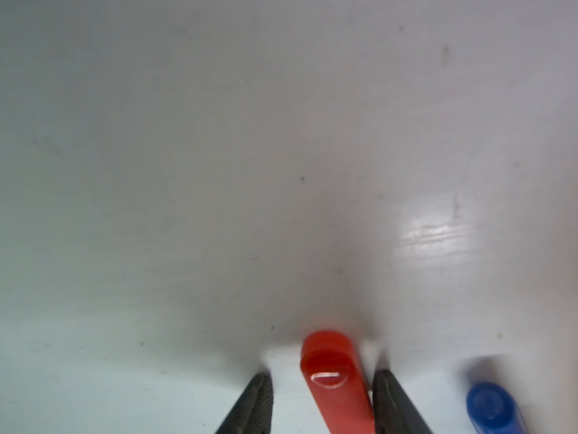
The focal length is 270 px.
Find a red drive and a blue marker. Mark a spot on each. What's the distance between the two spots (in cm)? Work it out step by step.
Red drive: at (330, 364), depth ≈ 7.8 cm
Blue marker: at (492, 407), depth ≈ 8.6 cm
Difference in the image plane ≈ 5.5 cm
Depth difference = 8.6 − 7.8 = 0.8 cm
Straight-line distance = √(difference in the image plane² + depth difference²) = √(5.5² + 0.8²) = 5.6 cm
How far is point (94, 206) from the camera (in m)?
0.064
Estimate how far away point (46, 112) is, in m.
0.054
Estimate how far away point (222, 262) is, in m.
0.072
